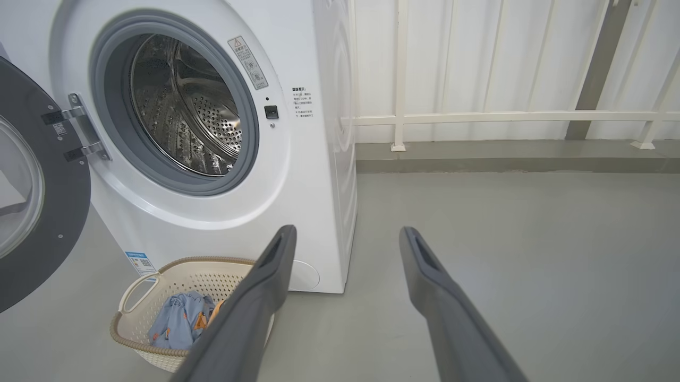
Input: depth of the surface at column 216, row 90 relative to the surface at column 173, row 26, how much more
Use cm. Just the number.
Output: 30
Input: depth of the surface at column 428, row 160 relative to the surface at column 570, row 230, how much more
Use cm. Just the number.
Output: 43
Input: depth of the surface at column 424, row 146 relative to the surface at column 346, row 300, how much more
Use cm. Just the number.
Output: 71
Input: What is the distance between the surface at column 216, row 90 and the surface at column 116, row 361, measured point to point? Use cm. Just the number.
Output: 67
